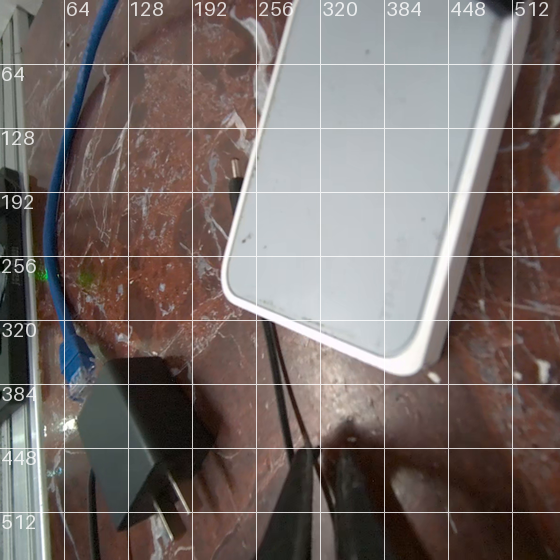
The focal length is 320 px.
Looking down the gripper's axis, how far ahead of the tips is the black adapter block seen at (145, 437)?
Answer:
roughly 15 mm
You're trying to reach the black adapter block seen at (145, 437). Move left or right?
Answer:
left
